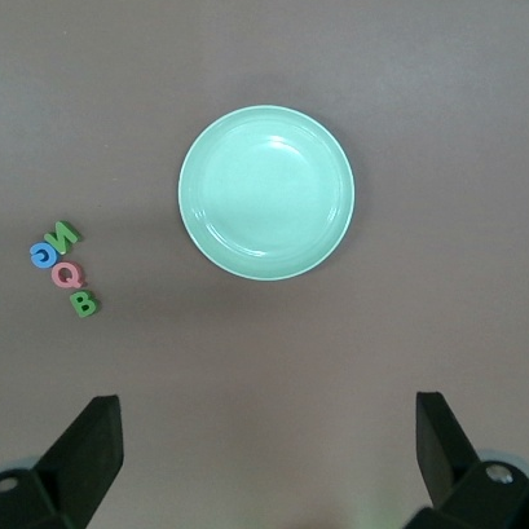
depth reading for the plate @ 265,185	585 mm
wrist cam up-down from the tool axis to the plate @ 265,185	up 51 mm
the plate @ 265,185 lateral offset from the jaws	left 27 mm
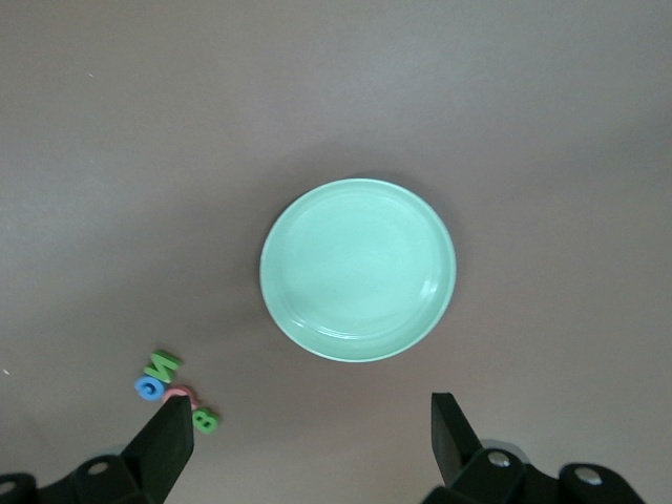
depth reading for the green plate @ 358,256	433 mm
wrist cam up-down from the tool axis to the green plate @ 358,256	up 25 mm
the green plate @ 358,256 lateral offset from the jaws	right 35 mm
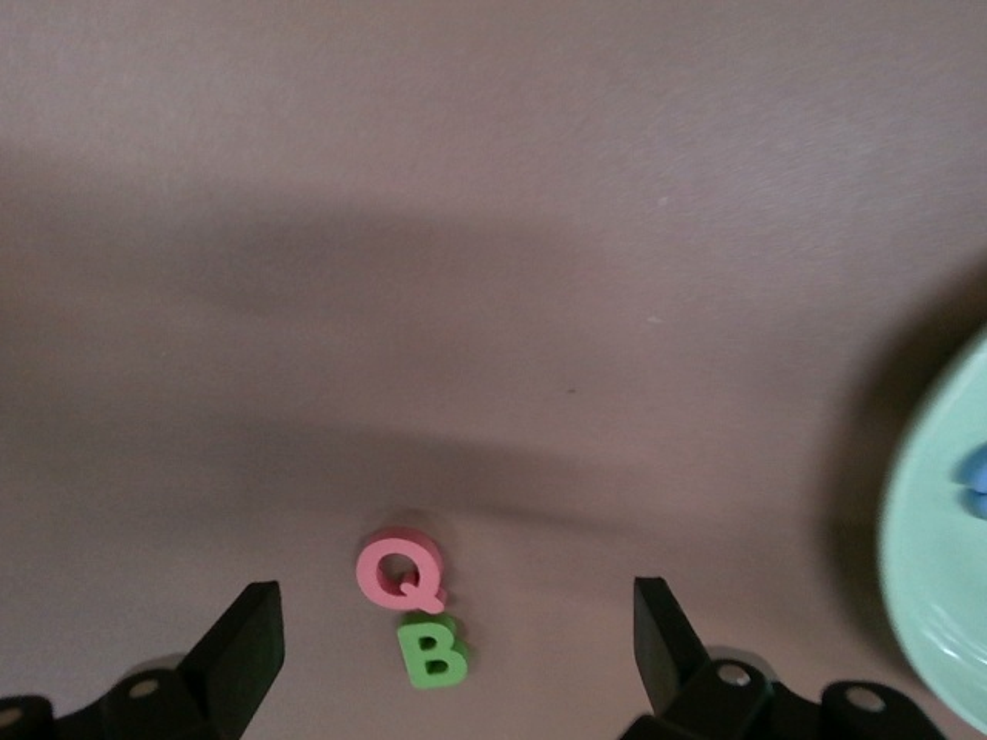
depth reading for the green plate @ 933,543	211 mm
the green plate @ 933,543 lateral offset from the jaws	right 167 mm
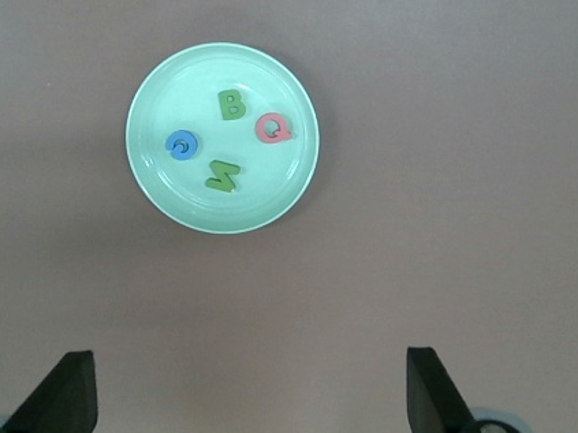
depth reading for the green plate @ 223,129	563 mm
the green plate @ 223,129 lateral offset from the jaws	left 52 mm
